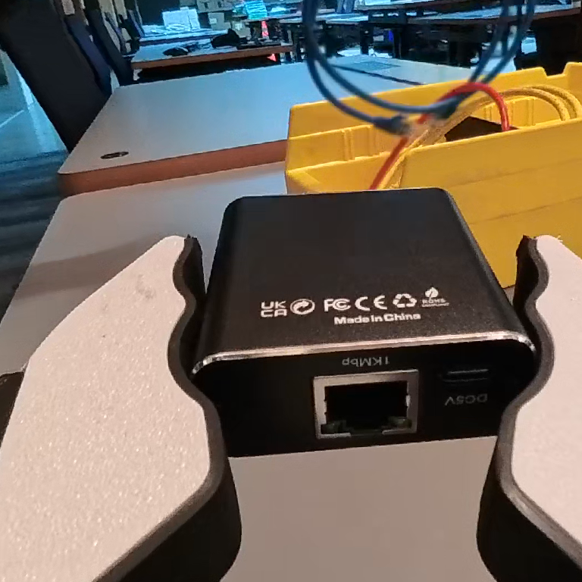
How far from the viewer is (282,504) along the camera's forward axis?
0.790 feet

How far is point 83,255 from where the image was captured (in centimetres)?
54.3

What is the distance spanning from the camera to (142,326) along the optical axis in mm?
102

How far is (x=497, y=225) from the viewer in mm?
347
